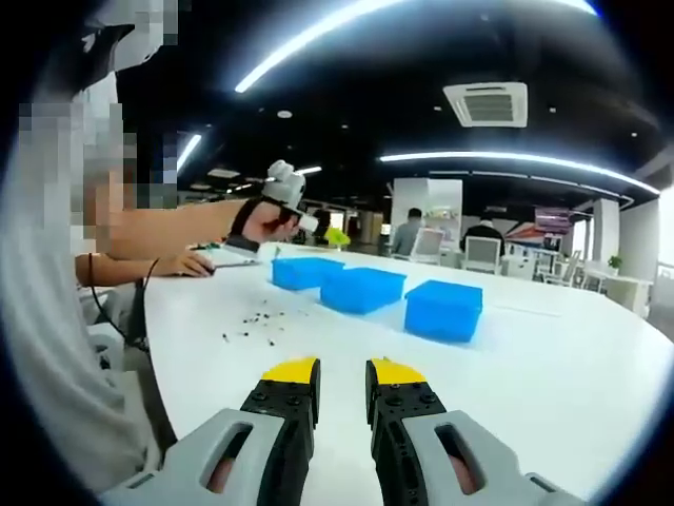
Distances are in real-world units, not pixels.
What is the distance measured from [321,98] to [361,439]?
319.4 cm

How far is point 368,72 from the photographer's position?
180.0 cm

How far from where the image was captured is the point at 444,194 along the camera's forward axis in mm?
3789

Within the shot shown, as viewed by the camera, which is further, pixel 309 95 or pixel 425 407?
pixel 309 95

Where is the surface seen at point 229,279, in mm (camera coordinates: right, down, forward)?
(-291, 63, 513)

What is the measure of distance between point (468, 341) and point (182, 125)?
4624 mm

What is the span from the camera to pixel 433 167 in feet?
14.171

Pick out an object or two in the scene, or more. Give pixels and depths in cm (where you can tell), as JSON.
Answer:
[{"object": "white table", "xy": [548, 358]}, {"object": "resistors", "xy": [255, 322], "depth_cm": 29.9}]

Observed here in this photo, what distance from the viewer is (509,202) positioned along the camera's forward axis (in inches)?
150.42

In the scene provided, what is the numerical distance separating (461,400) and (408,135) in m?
3.691

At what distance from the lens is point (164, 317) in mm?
245

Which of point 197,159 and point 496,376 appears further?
point 197,159

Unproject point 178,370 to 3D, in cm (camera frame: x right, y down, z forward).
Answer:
(-16.1, 11.3, 15.1)

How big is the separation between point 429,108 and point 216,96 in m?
2.916

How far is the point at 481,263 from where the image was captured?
224.6cm

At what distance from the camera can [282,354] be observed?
0.738 feet

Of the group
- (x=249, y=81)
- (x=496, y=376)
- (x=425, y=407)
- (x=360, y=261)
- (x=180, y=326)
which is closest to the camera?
(x=425, y=407)

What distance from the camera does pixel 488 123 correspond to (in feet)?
6.451
